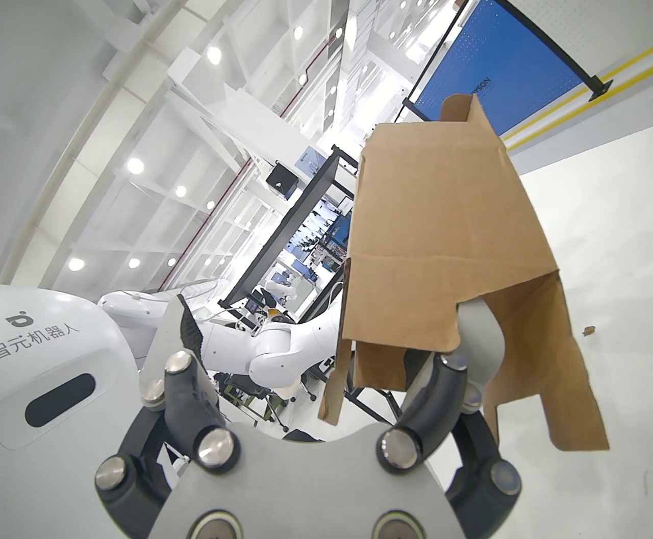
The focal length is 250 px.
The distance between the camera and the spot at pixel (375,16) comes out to 417cm.
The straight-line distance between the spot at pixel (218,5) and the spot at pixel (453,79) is 274cm.
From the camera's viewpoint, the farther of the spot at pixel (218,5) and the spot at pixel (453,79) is the spot at pixel (218,5).
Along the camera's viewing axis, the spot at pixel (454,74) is 170cm out.
